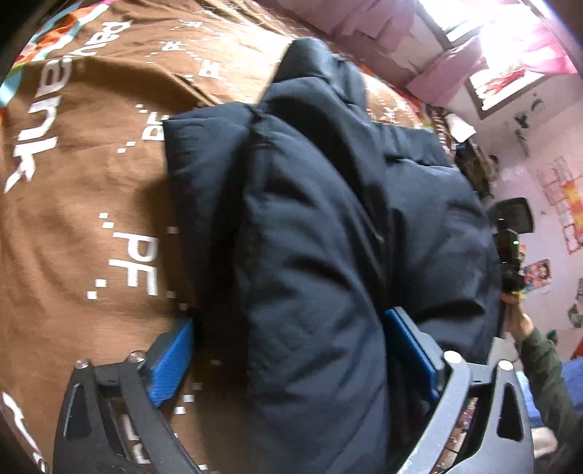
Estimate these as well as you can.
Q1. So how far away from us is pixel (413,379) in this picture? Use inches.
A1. 2.9 in

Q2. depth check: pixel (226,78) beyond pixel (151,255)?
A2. yes

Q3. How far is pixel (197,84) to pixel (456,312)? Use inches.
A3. 10.8 in

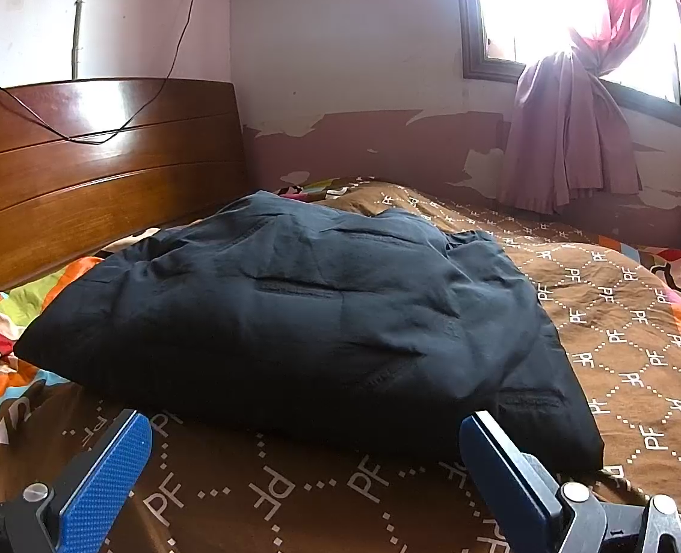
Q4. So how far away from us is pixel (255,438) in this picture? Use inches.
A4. 9.4 in

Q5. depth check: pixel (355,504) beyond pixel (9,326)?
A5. no

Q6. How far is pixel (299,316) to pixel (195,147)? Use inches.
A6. 43.2 in

